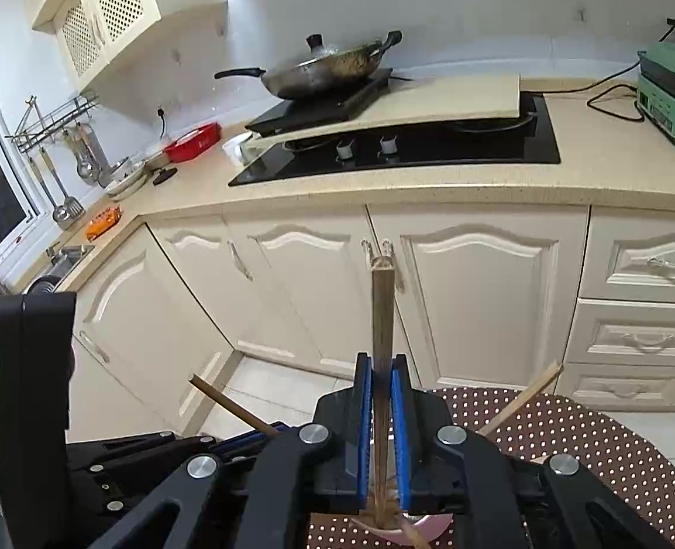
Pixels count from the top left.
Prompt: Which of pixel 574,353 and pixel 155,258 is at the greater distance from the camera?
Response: pixel 155,258

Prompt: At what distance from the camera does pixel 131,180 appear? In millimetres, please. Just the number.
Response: 1269

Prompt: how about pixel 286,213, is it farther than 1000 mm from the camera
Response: No

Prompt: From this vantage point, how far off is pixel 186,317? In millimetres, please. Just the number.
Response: 1227

